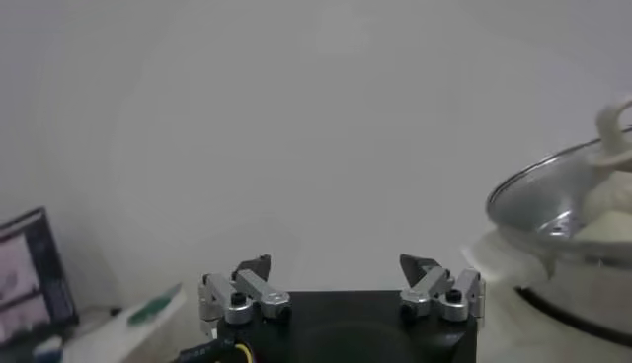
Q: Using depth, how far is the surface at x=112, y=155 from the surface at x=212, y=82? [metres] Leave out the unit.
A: 0.276
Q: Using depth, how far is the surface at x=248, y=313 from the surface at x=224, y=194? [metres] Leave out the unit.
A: 0.539
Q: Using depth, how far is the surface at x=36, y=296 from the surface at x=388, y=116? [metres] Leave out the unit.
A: 0.780
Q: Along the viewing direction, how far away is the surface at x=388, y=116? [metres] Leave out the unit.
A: 0.601
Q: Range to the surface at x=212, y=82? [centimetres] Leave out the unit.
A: 63.7
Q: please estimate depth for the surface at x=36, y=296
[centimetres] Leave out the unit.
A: 64.9
